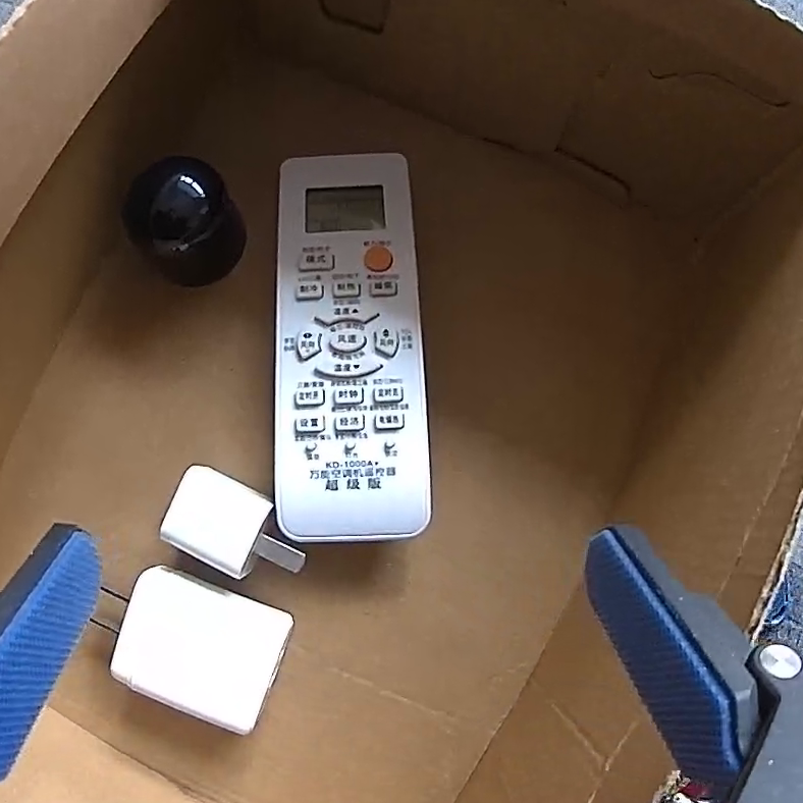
The white remote at [350, 378]: how wide in inches? A rough figure will do.
2 inches
Please report the distance between the lens and the cardboard box. Measure in inches. A rough figure will do.
8 inches
